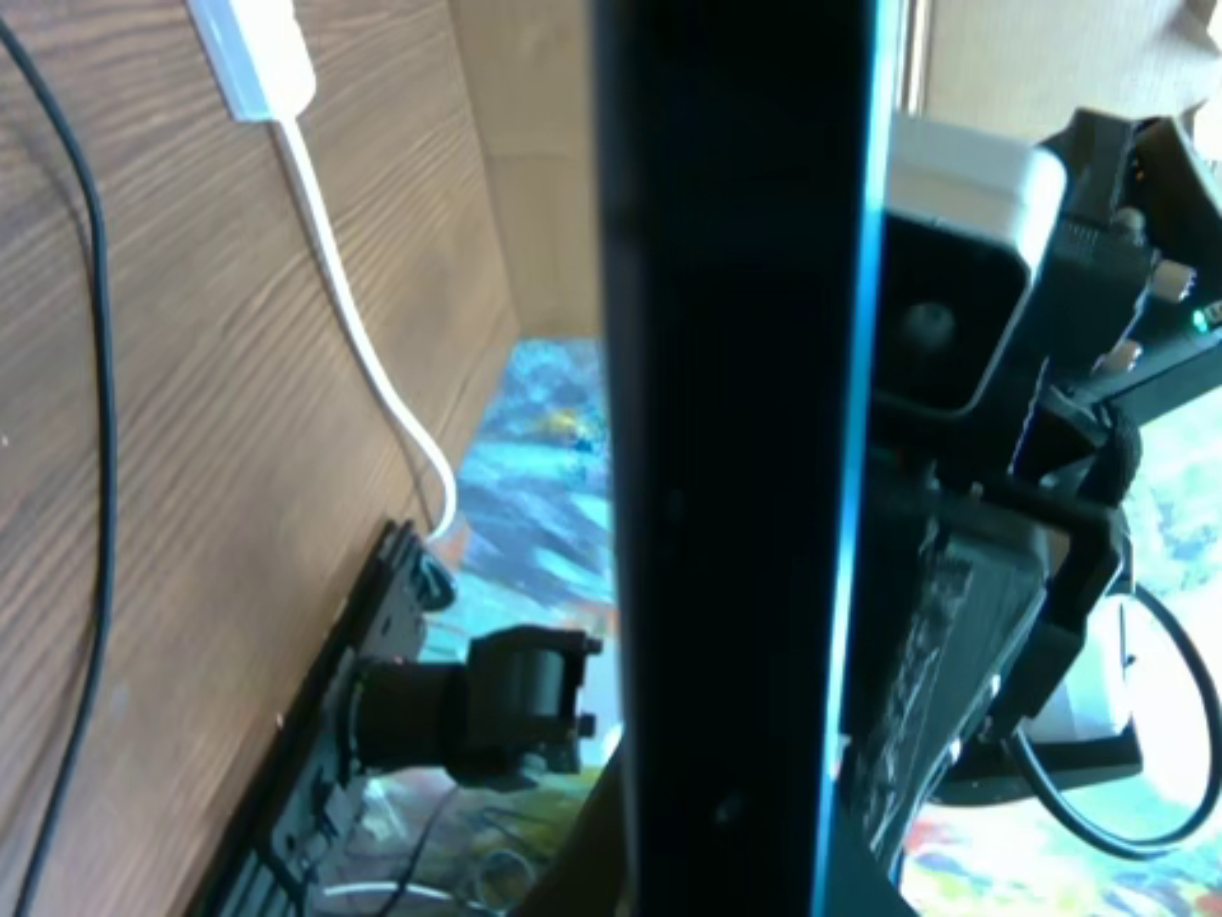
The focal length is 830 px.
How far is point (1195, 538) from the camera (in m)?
1.166
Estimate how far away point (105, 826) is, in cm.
34.0
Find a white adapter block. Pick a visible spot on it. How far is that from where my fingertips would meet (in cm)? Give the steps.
Where the fingertips would meet: at (722, 753), depth ~ 9.5 cm
White adapter block: at (255, 64), depth ~ 42.1 cm
Ahead = object depth - fingertip depth = 42.1 - 9.5 = 32.6 cm
Right of the fingertips ~ -24.3 cm
Down from the fingertips ~ -23.7 cm
Total distance = sqrt(ahead**2 + right**2 + down**2) = sqrt(32.6**2 + (-24.3)**2 + (-23.7)**2) = 47.1 cm
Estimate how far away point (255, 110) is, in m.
0.436
